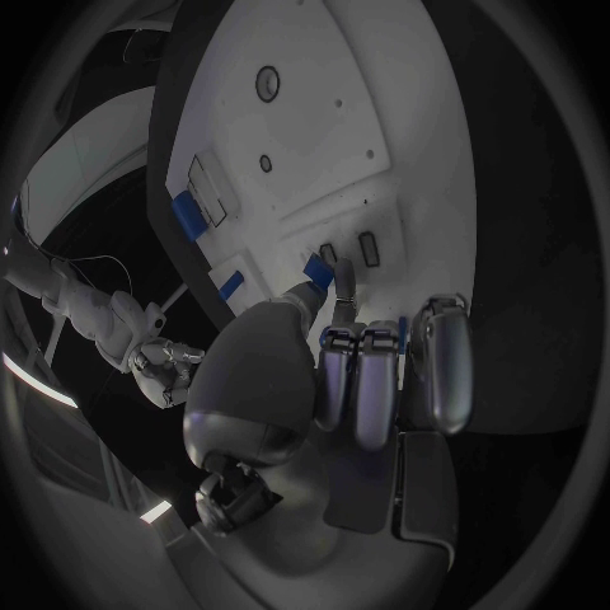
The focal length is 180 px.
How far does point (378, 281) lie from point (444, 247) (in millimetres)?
56

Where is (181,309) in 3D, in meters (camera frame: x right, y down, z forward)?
(-0.874, 0.015, 1.008)

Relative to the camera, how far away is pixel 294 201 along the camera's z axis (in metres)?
0.131

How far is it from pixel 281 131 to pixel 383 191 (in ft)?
0.263

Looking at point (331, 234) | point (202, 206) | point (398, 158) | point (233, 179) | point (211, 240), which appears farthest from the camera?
point (211, 240)

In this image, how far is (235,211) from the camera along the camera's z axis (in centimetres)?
17.3

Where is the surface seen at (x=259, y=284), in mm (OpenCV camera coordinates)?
(-64, -24, 225)

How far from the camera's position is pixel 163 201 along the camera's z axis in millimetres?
289

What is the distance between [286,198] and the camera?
0.132 meters

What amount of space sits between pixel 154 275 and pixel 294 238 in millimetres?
1284

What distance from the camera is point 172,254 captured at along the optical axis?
0.443 meters

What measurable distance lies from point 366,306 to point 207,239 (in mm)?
259

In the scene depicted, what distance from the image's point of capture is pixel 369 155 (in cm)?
8.4

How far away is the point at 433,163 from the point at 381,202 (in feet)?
0.134

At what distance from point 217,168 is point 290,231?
0.336 ft

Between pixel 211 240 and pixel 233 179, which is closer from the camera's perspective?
pixel 233 179

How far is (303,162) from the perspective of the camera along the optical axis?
10.7cm

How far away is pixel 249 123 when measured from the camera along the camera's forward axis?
104 mm

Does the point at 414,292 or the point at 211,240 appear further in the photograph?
the point at 211,240

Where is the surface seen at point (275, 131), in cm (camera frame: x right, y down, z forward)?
(-2.4, -10.4, 10.1)

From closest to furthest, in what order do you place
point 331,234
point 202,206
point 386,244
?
point 386,244 < point 331,234 < point 202,206

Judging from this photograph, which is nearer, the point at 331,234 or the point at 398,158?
the point at 398,158

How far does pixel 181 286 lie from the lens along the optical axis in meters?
0.979
